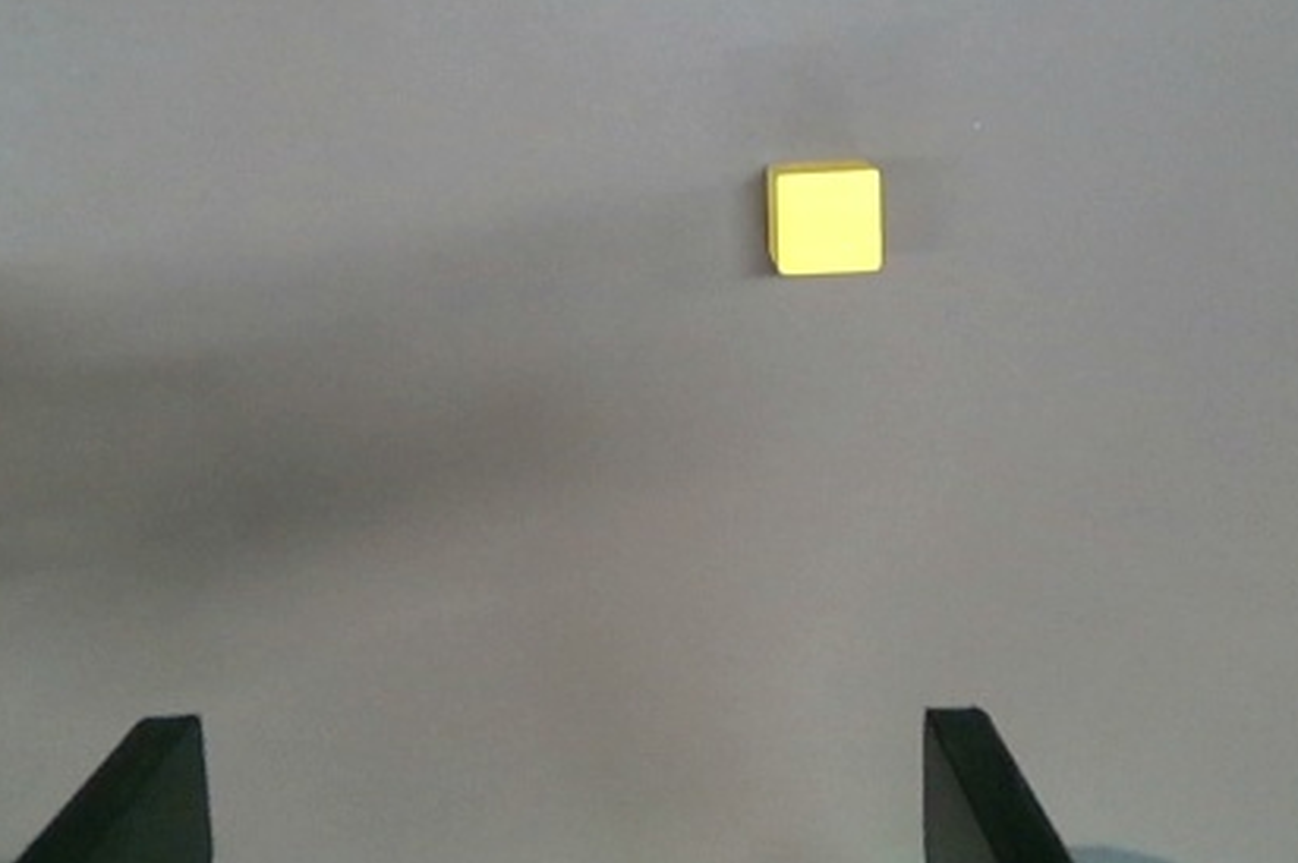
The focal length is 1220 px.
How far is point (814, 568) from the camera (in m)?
0.674
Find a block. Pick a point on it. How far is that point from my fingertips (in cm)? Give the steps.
Where the fingertips would meet: at (567, 735), depth ~ 16.4 cm
Block: at (823, 218), depth ~ 58.7 cm
Forward = object depth - fingertip depth = 58.7 - 16.4 = 42.3 cm
Right of the fingertips ~ 9.6 cm
Down from the fingertips ~ -9.5 cm
Total distance = sqrt(forward**2 + right**2 + down**2) = sqrt(42.3**2 + 9.6**2 + (-9.5)**2) = 44.4 cm
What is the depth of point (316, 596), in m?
0.681
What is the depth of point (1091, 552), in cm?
67.0
